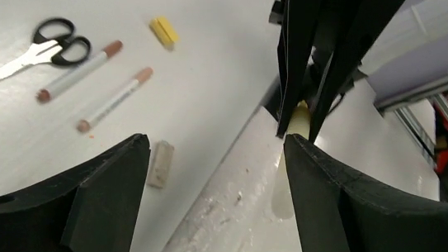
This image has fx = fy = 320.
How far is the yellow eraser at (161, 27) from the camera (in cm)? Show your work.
Physical span ≈ 4.4 cm
Endpoints: (155, 18), (173, 45)
Apparent span = √((173 − 155)² + (45 − 18)²) = 32 px
Depth = focal length × physical span ÷ apparent span = 320 × 4.4 ÷ 32 = 44.0 cm
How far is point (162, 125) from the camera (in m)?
0.411
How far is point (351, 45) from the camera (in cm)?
18.4
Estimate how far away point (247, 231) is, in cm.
43.3
